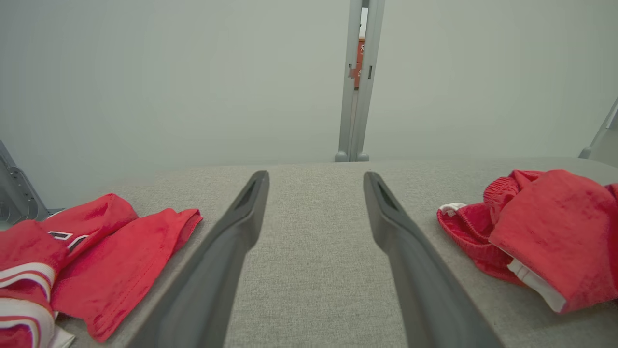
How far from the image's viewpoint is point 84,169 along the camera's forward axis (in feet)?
2.28

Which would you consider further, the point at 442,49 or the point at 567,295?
the point at 442,49

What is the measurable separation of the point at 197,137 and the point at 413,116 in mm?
640

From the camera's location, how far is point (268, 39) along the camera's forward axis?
58.4 centimetres

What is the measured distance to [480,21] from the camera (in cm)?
59.4

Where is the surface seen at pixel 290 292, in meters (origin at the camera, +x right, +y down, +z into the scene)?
(-0.017, 0.113, 0.209)

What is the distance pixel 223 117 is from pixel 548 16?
93.0cm

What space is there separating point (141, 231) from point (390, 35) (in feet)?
2.15

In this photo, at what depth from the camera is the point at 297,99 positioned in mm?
662

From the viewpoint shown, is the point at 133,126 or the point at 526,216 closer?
the point at 526,216

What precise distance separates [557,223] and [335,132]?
1.877 ft

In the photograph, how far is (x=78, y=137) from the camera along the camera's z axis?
0.65 meters

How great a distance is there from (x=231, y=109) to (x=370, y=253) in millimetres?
557

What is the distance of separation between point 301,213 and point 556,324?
0.841 feet

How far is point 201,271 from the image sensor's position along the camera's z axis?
6.0 centimetres

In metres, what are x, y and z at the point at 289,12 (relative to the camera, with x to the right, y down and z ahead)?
(-0.048, -0.366, 0.560)

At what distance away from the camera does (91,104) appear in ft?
2.00

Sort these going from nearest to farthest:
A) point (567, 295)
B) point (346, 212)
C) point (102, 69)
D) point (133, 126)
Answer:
point (567, 295) → point (346, 212) → point (102, 69) → point (133, 126)

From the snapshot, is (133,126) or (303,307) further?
(133,126)

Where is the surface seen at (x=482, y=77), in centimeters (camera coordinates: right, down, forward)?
(49.5, -25.2, 66.5)

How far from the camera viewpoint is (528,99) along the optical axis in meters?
0.71

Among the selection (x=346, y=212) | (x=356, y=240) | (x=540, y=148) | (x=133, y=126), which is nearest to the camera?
(x=356, y=240)

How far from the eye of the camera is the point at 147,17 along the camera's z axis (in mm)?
534
